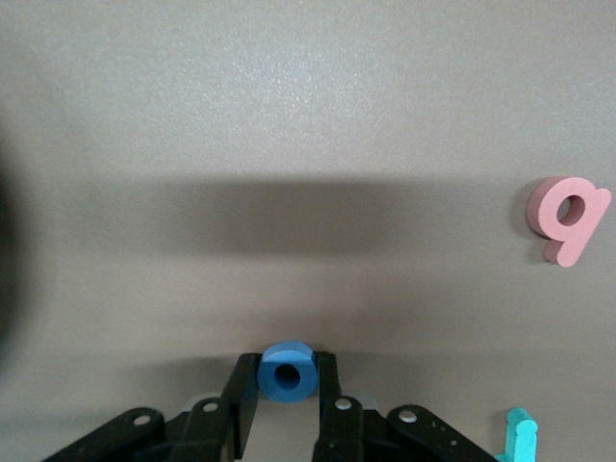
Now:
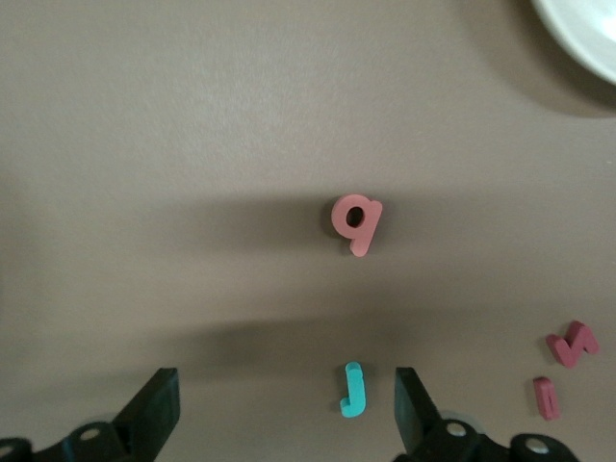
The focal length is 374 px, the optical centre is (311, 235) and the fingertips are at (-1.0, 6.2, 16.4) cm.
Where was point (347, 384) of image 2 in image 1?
[505, 435]
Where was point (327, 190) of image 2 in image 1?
[529, 167]
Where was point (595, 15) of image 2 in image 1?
out of view
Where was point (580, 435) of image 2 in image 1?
out of view
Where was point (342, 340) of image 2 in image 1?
[510, 378]
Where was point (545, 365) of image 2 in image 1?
out of view
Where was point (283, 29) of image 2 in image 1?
out of view
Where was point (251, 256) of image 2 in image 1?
[407, 256]
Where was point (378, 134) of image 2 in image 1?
out of view
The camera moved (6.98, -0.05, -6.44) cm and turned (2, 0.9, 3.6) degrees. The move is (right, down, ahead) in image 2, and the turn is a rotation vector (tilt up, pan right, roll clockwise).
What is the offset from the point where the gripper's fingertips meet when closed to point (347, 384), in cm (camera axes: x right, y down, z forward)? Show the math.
Same point in image 1: (505, 435)
Lens distortion: small
With the camera's turn undone = (505, 435) rotated by (-2, -0.9, -3.6) degrees = (514, 438)
Shift in x = 514 - 347 = 167 px
Pixels from centre = 514 - 311 = 203 px
Depth = (focal length * move right - pixels from centre * move ahead) / shift = (374 * 6.98 - 203 * (-6.44)) / 167 = (2610.52 - (-1307.32)) / 167 = 3917.84 / 167 = 23.5 cm
Right of the camera = (x - centre x) * depth / focal length = (347 - 311) * 23.5 / 374 = 2.3 cm
Down from the camera = (y - centre y) * depth / focal length = (384 - 235) * 23.5 / 374 = 9.4 cm
From the fingertips = (right, down, depth) - fingertips = (2.3, 9.4, 23.5) - (-1.0, 6.2, 16.4) = (3.3, 3.2, 7.1) cm
If I closed now, would that point be between the fingertips? no
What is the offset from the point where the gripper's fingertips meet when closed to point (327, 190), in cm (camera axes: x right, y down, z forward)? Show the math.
Same point in image 1: (529, 167)
Lens distortion: small
With the camera's turn undone = (529, 167) rotated by (-2, -0.9, -3.6) degrees = (516, 168)
Shift in x = 516 - 327 = 189 px
Pixels from centre = 516 - 311 = 205 px
Depth = (focal length * move right - pixels from centre * move ahead) / shift = (374 * 6.98 - 205 * (-6.44)) / 189 = (2610.52 - (-1320.2)) / 189 = 3930.72 / 189 = 20.8 cm
Right of the camera = (x - centre x) * depth / focal length = (327 - 311) * 20.8 / 374 = 0.9 cm
Down from the camera = (y - centre y) * depth / focal length = (190 - 235) * 20.8 / 374 = -2.5 cm
From the fingertips = (right, down, depth) - fingertips = (0.9, -2.5, 20.8) - (-1.0, 6.2, 16.4) = (1.9, -8.7, 4.4) cm
If I closed now, would that point be between the fingertips? no
